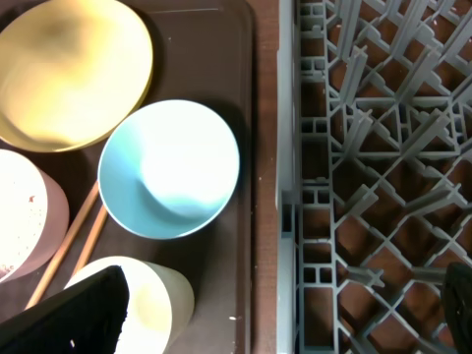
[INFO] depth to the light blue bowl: 31 cm
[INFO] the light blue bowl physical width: 12 cm
